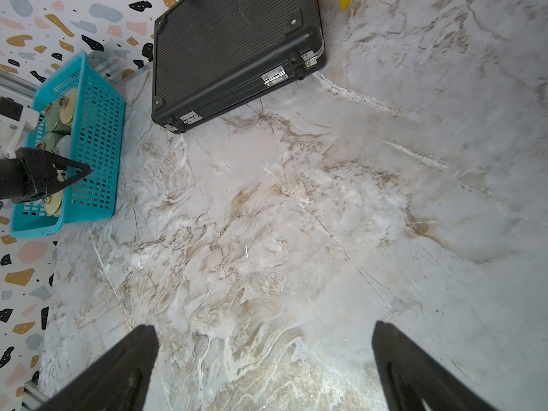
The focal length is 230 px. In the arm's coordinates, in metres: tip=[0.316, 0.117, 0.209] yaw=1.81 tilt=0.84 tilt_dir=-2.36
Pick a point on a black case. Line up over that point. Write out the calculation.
Black case: pixel (233, 49)
Spot straight below the gripper: (353, 289)
Offset right in the picture: about -0.126 m
Offset up in the picture: about 0.301 m
Picture right, in the arm's axes = (cos(yaw), sin(yaw)) = (cos(1.81), sin(1.81)) = (-0.237, 0.972)
Picture up, in the arm's axes = (-sin(yaw), cos(yaw)) = (-0.972, -0.237)
Move = offset right * picture right + offset up * picture up = -0.126 * (-0.237, 0.972) + 0.301 * (-0.972, -0.237) = (-0.263, -0.194) m
New position = tip + move = (0.316, 0.117) + (-0.263, -0.194) = (0.053, -0.077) m
Length of the move = sqrt((-0.263)^2 + (-0.194)^2) = 0.327 m
Lined up already (within 0.02 m)? 0.327 >= 0.02, so no
